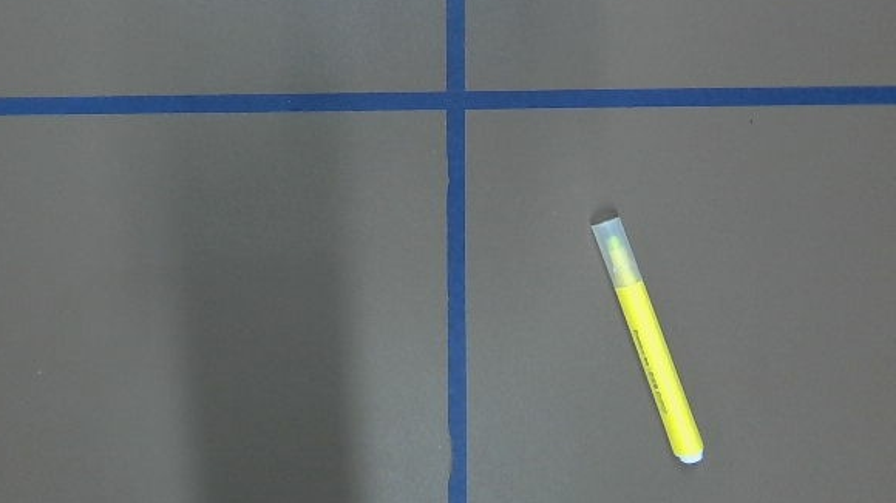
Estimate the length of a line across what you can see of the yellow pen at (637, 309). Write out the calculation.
Physical size ≈ 13.5 cm
Edges: (605, 220), (693, 462)
Apparent size = √((693 − 605)² + (462 − 220)²) = 258 px
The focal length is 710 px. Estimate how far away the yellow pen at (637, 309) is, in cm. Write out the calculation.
Depth = focal length × physical size ÷ apparent size = 710 × 13.5 ÷ 258 = 37.2 cm
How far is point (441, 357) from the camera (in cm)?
39.1
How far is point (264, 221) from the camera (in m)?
0.396
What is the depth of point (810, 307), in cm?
38.5
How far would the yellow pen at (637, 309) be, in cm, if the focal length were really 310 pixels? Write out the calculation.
Depth = focal length × physical size ÷ apparent size = 310 × 13.5 ÷ 258 = 16.2 cm
